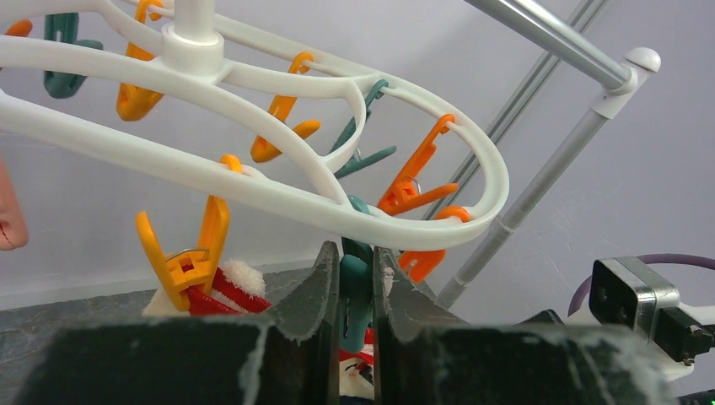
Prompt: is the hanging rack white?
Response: yes, it's white

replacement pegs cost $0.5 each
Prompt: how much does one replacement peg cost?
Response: one replacement peg costs $0.5.

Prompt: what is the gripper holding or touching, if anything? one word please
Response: clip

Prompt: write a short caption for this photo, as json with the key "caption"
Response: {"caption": "a robot gripper reaching up to a clip on a white hanging rack"}

